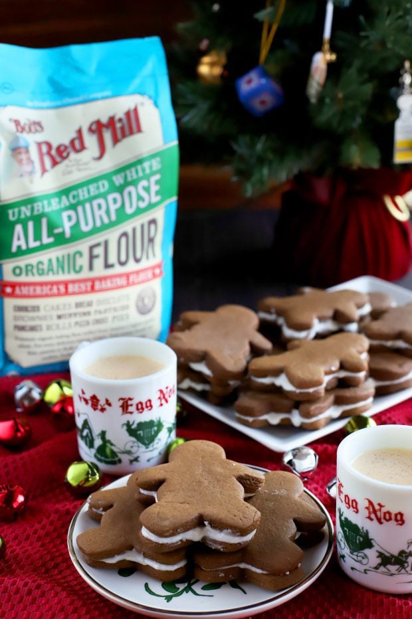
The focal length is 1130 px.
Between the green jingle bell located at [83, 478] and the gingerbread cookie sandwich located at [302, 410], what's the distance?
16.5 cm
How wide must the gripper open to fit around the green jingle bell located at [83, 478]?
2.5 cm
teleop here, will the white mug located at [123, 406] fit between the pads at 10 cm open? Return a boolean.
true
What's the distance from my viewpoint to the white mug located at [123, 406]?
76.7 cm
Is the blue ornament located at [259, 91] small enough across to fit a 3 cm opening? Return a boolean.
false
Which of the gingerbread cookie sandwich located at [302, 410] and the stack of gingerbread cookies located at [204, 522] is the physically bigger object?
the stack of gingerbread cookies
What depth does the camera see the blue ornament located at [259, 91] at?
104.2 cm
